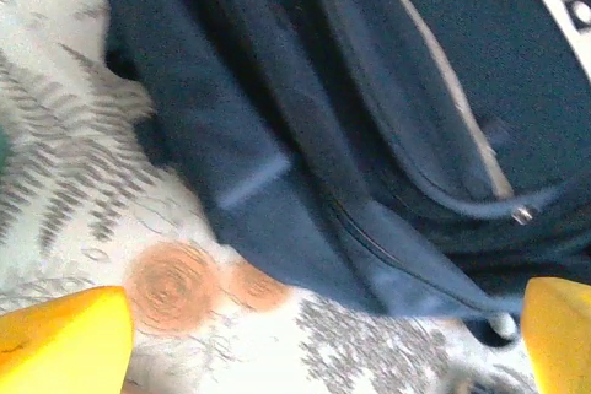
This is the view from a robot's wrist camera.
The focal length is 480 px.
- Please state the horizontal and vertical adjustment that aligns the gripper's axis with the bag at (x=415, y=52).
[A] 0.044 metres to the right, 0.007 metres up
[B] 0.044 metres to the left, 0.007 metres up
- A
- Is the gripper going to be short of the bag even after moving 0.2 metres in the direction it points?
[A] No
[B] Yes
- A
